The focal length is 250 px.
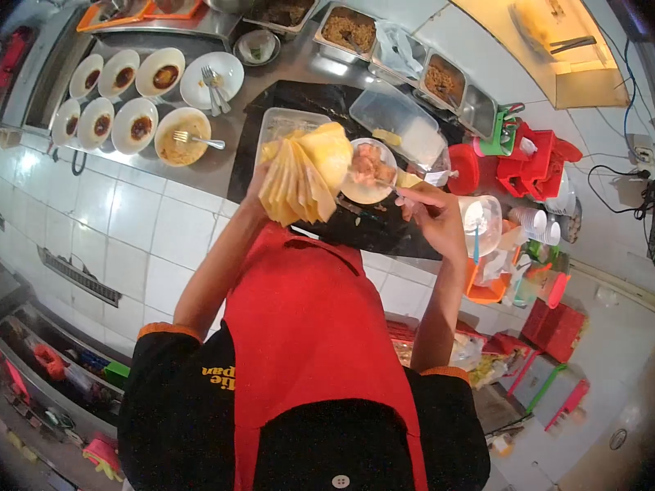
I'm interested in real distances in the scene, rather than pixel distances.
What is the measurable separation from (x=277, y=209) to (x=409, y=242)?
53.3 cm

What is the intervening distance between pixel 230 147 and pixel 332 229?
35.8 cm

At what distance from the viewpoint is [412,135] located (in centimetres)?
64.0

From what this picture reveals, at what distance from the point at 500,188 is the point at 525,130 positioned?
0.268 meters

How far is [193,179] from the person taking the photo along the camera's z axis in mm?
604

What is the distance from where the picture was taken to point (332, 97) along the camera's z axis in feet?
1.965

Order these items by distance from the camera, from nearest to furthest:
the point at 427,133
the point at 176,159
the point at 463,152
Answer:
1. the point at 176,159
2. the point at 427,133
3. the point at 463,152

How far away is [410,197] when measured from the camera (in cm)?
38.3

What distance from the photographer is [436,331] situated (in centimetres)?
42.4

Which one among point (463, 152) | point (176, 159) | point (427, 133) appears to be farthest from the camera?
point (463, 152)

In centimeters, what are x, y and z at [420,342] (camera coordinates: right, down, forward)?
(18.7, 19.3, 45.5)

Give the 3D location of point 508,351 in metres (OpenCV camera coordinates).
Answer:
(2.076, 1.198, 2.141)

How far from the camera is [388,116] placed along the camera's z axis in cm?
62.2

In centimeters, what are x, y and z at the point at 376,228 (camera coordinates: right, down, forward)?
(14.3, -4.8, 72.5)

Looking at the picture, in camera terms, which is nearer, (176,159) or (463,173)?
(176,159)

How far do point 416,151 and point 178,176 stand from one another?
2.203 feet

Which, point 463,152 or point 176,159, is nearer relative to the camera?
point 176,159

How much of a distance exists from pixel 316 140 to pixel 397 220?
1.465 feet

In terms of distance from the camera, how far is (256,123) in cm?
58.0

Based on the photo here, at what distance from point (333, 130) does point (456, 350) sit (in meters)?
1.959

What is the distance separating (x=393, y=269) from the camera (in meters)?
1.640

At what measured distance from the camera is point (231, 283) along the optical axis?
38.0cm
